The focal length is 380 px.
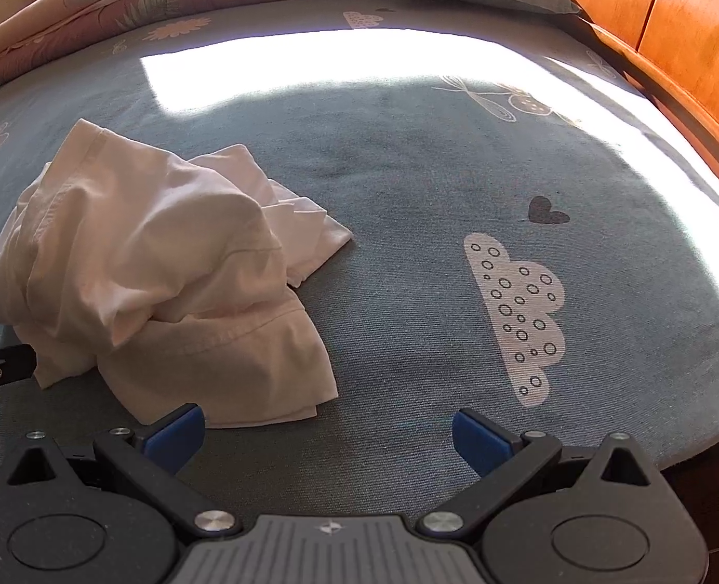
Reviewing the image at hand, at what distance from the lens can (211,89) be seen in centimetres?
42.9

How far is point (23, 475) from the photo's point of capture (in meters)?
0.054

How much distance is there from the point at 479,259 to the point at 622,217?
182mm

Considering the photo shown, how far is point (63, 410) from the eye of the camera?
19.8cm

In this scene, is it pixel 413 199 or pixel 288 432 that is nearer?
pixel 288 432

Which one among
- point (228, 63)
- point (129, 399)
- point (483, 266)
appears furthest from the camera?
point (228, 63)

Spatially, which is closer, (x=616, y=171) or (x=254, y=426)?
(x=254, y=426)

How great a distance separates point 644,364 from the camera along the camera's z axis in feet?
0.760

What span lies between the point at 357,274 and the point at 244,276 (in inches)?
3.73

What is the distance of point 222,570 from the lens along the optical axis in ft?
0.138

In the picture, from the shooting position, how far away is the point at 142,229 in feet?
0.560

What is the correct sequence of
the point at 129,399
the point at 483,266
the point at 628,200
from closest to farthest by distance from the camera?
the point at 129,399 < the point at 483,266 < the point at 628,200

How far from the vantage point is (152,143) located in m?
0.364

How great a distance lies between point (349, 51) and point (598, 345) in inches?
19.55

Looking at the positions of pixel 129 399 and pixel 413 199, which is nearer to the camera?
pixel 129 399

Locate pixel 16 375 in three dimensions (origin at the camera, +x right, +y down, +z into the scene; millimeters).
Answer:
(-172, 39, 135)

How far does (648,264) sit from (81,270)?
417 millimetres

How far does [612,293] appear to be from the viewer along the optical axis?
0.870 feet

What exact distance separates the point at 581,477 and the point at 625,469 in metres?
0.019

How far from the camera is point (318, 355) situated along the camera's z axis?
0.212m

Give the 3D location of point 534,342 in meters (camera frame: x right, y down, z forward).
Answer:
(0.119, 0.032, 0.242)

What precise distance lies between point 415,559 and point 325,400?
164 millimetres

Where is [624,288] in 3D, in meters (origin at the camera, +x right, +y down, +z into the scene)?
(0.222, -0.008, 0.269)
